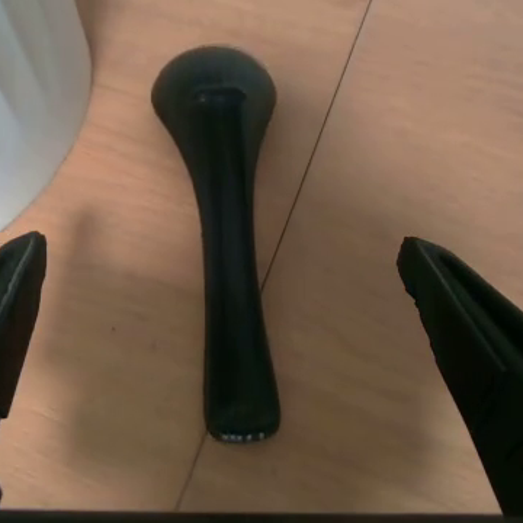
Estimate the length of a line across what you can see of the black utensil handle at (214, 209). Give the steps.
Physical size ~ 13.9 cm
Edge pixels: (212, 48), (219, 439)
Size in pixels = sqrt((219 - 212)**2 + (439 - 48)**2) = 391 px
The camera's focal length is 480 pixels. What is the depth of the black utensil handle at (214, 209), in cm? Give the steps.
Distance = focal length * physical size / size in pixels = 480 * 13.9 / 391 = 17.1 cm
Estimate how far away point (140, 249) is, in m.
0.172
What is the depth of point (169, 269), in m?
0.169
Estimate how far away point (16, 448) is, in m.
0.146
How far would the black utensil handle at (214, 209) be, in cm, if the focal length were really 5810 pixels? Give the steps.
Distance = focal length * physical size / size in pixels = 5810 * 13.9 / 391 = 206.5 cm
